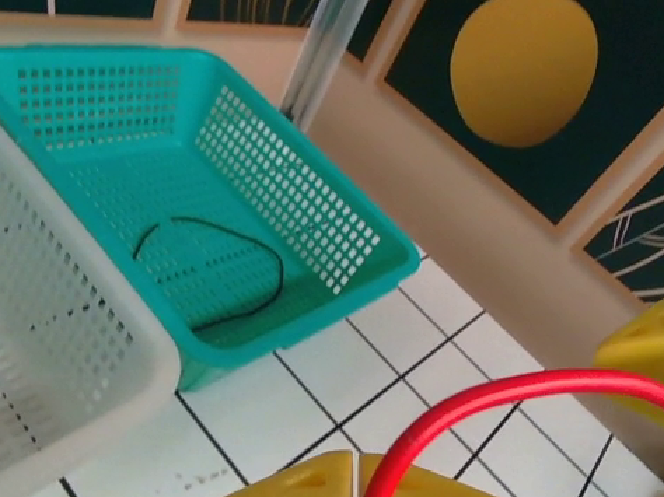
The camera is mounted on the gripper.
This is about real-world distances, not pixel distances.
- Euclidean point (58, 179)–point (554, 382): 39.6cm.
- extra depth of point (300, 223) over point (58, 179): 18.9cm.
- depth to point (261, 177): 60.1cm.
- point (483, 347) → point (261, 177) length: 31.6cm.
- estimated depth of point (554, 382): 6.8cm.
